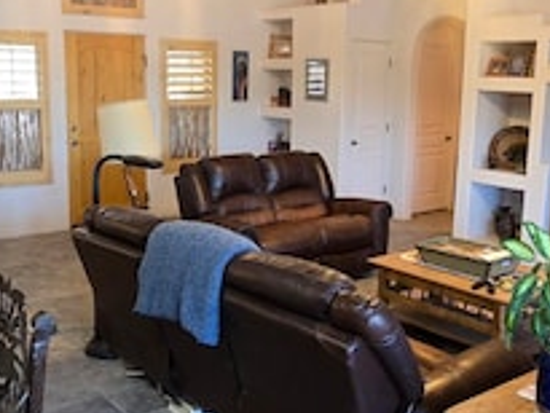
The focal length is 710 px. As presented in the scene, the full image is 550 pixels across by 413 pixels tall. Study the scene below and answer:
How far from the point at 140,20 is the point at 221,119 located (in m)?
1.38

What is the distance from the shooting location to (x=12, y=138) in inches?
251

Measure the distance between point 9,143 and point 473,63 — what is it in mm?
4118

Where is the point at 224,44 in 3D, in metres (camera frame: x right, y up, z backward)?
(-0.55, 1.75, -7.57)

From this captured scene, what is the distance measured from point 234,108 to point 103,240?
466 cm

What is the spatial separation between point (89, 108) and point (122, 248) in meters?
3.90

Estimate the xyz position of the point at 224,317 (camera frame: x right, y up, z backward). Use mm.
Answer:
(-187, -400, -2579)

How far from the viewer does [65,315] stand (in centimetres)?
448

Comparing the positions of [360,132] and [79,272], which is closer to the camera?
[79,272]

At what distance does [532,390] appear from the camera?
87.0 inches

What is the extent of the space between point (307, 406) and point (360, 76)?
17.2 feet

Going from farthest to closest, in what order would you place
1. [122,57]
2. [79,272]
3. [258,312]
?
[122,57] → [79,272] → [258,312]

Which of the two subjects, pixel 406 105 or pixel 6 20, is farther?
pixel 406 105

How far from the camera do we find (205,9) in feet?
24.1

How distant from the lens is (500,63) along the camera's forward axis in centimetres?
585

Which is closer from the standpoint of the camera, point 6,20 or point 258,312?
point 258,312

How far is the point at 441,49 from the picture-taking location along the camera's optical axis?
303 inches

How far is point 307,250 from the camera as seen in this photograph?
4.91 m

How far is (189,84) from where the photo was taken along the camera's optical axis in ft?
24.3

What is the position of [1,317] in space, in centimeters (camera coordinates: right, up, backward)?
(-62, -25, -162)

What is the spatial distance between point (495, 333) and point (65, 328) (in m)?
2.46

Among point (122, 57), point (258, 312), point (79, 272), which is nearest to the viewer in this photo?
point (258, 312)

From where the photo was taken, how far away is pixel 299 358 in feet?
7.49
